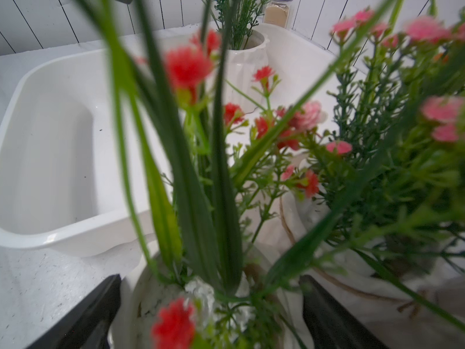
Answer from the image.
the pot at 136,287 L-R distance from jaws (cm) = left by 3.3
